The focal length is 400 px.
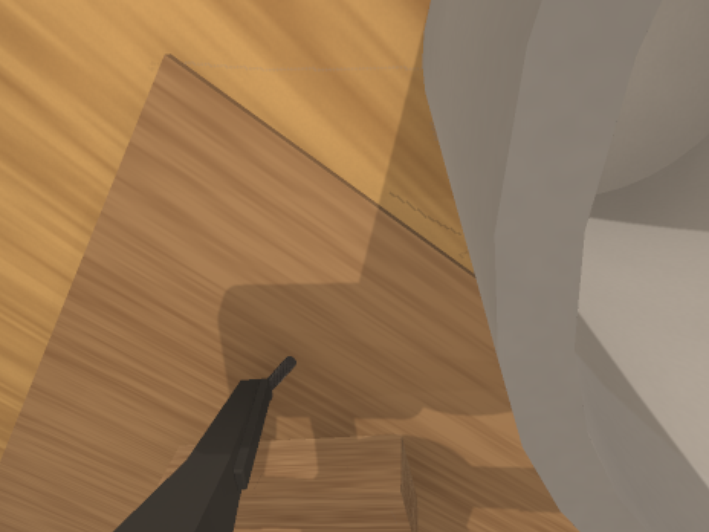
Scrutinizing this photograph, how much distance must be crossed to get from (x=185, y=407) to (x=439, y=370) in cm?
9.2

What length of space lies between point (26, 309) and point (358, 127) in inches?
4.96

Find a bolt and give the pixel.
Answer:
(281,372)

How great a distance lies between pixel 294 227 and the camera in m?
0.105

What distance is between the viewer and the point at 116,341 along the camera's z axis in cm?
13.5

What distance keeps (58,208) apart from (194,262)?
40 mm

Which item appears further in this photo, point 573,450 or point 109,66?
point 109,66

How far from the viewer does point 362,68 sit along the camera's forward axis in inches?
3.40

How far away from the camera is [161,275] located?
0.119 meters

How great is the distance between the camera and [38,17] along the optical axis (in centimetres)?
8.9

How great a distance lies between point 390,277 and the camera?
0.110 meters

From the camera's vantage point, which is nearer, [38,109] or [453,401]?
[38,109]

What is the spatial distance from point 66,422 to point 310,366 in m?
0.107

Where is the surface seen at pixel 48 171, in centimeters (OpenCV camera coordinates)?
(-8.1, -2.5, 10.9)

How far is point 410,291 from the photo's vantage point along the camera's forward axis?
11.2 cm

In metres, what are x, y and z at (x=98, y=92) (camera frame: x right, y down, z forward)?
(-0.061, -0.041, 0.096)

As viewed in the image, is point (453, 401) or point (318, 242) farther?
point (453, 401)

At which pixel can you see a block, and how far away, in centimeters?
[326,494], 13.1 centimeters

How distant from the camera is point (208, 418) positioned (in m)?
0.150
